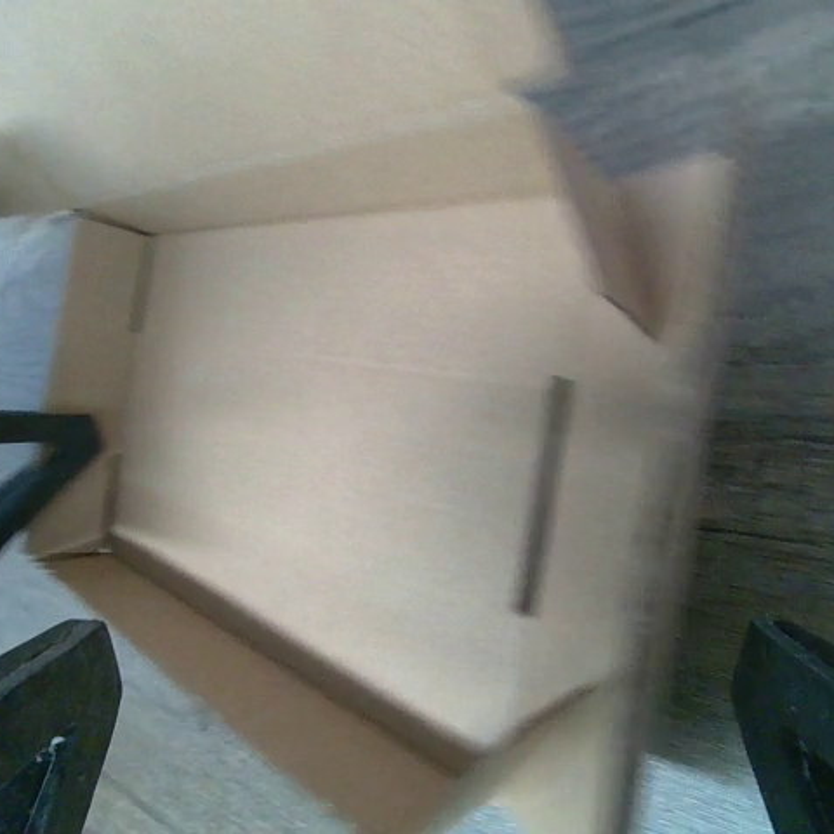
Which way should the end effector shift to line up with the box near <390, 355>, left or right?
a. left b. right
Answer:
a
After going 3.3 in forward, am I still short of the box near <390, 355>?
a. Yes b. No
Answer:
a
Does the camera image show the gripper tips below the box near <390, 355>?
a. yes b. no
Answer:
a
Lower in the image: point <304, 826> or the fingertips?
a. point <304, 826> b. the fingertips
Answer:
a
